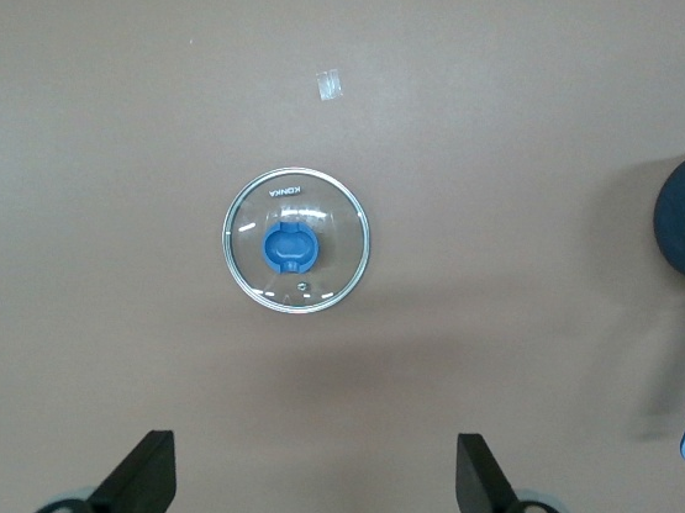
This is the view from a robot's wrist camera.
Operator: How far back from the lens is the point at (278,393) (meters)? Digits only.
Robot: 0.595
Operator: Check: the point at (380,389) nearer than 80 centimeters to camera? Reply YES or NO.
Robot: YES
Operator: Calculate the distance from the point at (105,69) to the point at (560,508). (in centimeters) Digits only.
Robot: 76.7
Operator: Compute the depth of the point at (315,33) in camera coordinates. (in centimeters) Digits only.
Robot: 52.8
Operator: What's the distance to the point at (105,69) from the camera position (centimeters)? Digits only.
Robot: 54.7
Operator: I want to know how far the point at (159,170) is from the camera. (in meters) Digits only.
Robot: 0.561
